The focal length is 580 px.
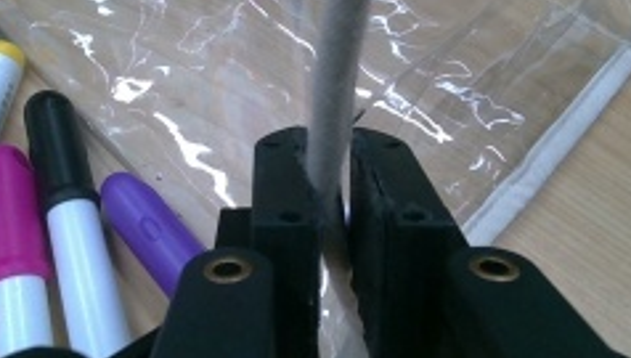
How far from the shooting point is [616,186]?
0.210 metres

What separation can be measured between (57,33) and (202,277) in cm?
18.2

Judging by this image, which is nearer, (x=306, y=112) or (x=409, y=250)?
(x=409, y=250)

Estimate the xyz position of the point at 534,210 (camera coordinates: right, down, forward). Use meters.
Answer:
(0.073, 0.010, 0.199)

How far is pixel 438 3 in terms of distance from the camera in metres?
0.252

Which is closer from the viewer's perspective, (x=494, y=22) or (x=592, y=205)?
(x=592, y=205)

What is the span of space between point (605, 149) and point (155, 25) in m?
0.178

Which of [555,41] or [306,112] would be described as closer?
[306,112]

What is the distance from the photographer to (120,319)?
0.143 metres

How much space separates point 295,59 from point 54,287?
119mm

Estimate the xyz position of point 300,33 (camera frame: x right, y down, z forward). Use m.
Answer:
(-0.006, -0.059, 0.231)

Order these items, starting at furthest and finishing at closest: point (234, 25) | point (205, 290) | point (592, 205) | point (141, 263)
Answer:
point (234, 25) > point (592, 205) > point (141, 263) > point (205, 290)

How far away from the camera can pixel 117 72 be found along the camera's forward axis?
0.207m

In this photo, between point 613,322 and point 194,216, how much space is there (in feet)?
0.429

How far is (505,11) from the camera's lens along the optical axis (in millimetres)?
255

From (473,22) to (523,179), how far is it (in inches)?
3.29

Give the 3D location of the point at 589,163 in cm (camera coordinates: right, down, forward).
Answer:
(9.9, -0.6, 21.4)

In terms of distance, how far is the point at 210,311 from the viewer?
63mm

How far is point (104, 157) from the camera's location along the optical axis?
18.7 cm

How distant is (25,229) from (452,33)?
0.179m

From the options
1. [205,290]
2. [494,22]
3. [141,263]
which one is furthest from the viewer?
[494,22]

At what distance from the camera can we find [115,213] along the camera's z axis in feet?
0.538

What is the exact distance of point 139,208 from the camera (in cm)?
16.3
